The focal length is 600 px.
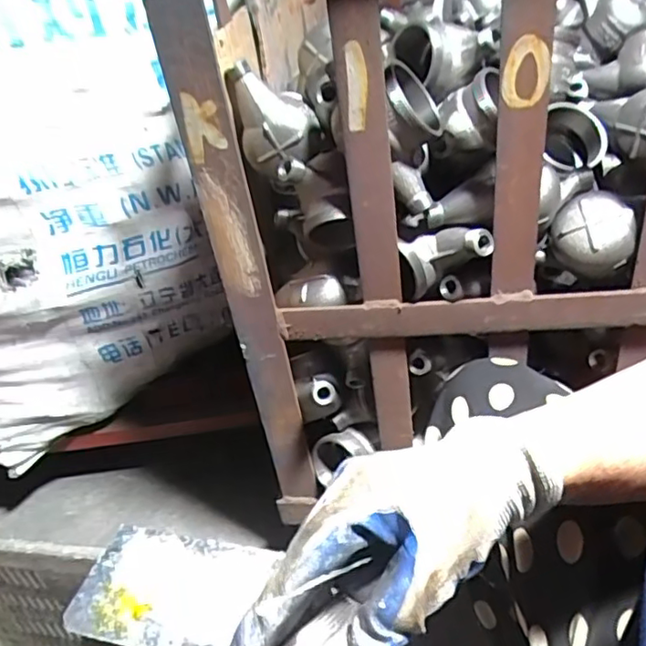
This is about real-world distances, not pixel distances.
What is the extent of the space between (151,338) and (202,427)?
0.172 metres

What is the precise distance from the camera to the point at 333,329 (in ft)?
2.157

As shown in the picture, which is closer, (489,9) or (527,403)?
(527,403)

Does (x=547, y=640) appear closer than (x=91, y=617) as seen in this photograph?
Yes

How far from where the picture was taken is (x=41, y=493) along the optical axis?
1089 millimetres

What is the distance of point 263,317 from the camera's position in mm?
656

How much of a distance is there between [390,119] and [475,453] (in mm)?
332

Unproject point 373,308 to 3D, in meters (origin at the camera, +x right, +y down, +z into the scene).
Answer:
(0.053, -0.015, 0.634)

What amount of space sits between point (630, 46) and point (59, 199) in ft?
2.346

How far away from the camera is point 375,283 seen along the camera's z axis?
0.619 meters

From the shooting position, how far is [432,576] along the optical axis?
27.0 centimetres

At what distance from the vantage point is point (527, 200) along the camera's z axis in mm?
548

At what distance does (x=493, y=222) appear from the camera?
1.848 feet

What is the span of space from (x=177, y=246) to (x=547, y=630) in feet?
2.292

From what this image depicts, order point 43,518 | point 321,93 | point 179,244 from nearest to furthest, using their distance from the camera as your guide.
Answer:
point 321,93 < point 179,244 < point 43,518

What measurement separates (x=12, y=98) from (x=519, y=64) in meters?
0.590

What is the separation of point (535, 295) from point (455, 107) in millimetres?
204

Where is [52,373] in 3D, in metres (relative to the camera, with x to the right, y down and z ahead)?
(-0.407, 0.076, 0.908)

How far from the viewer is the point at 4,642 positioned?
2.654 ft

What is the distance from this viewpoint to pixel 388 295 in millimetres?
625

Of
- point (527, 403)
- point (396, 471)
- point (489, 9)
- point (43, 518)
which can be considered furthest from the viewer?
point (43, 518)

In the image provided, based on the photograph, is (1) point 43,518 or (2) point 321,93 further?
(1) point 43,518

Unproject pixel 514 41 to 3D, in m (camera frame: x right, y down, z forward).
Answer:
(0.149, -0.219, 0.470)
